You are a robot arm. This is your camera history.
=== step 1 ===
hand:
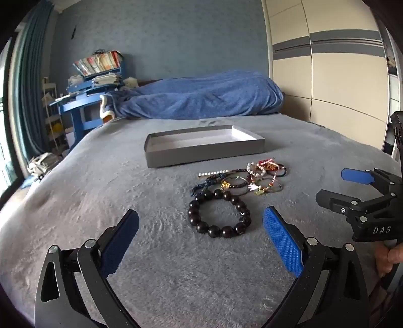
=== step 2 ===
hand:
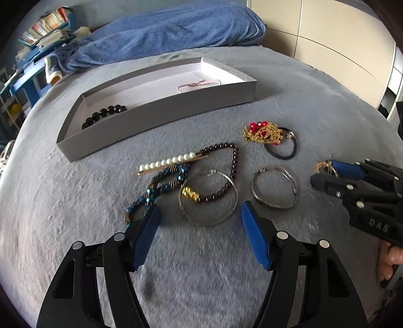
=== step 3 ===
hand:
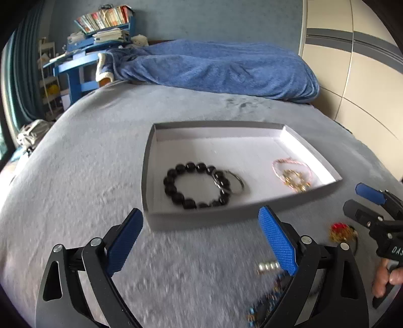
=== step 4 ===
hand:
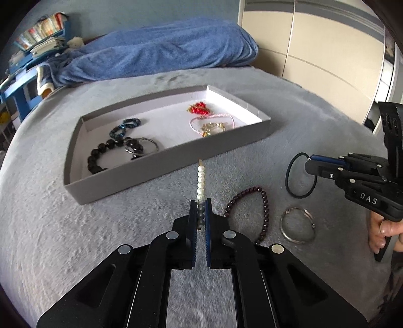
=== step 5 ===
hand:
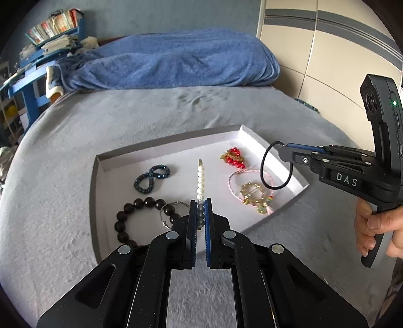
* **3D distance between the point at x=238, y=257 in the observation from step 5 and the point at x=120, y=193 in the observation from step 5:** 7.9 inches
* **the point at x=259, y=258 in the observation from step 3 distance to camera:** 5.0 inches
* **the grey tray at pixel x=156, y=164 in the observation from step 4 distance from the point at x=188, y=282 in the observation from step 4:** 4.6 inches
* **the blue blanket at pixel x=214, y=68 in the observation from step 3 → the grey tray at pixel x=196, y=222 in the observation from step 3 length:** 32.3 inches
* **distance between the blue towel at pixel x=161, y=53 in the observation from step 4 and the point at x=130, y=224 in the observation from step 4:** 33.9 inches
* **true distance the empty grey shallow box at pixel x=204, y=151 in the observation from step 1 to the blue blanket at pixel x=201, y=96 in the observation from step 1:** 32.8 inches
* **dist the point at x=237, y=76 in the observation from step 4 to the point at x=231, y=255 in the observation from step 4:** 28.4 inches
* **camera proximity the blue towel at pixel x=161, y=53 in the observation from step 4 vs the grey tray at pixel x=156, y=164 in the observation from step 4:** The grey tray
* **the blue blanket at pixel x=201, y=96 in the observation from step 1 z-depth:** 40.3 inches
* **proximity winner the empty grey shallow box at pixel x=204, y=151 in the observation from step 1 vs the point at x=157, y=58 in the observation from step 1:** The empty grey shallow box at pixel x=204, y=151 in the observation from step 1
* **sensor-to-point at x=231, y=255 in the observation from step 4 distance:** 2.5 inches
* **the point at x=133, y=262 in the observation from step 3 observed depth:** 4.5 inches
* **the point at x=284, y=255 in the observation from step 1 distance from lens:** 2.7 inches
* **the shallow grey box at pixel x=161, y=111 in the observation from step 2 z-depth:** 6.7 inches
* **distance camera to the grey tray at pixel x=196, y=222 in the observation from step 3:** 5.5 inches
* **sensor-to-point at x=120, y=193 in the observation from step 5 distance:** 8.0 inches
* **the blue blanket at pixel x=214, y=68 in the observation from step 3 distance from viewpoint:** 28.2 inches
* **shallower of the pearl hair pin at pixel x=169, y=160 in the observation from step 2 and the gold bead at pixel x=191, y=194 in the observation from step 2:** The gold bead
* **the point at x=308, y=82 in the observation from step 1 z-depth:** 45.6 inches
